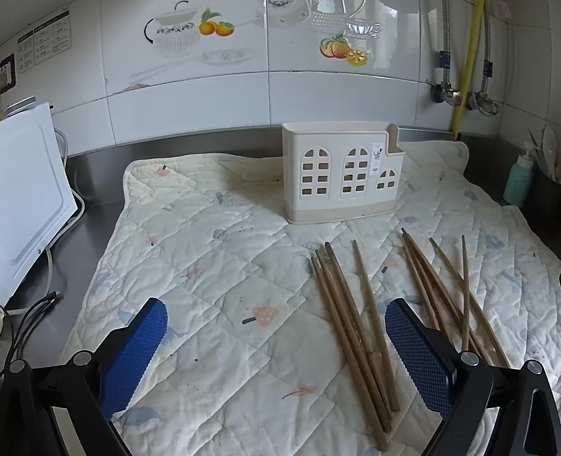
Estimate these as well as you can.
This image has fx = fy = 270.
> Is the surface at <424, 354> nearer the camera than the surface at <357, 215>, or is it the reverse?
the surface at <424, 354>
> Is the surface at <249, 220> nearer the camera than the surface at <100, 195>, or is it the reverse?
the surface at <249, 220>
> Is the surface at <379, 145> nearer the camera than the surface at <187, 183>, or is it the reverse?
the surface at <379, 145>
> Estimate the camera's range to the surface at <175, 221>. Answer in mm.
429 mm
> Estimate the distance that separates the surface at <424, 354> and the surface at <100, 195>. Answer in mm.
643 mm
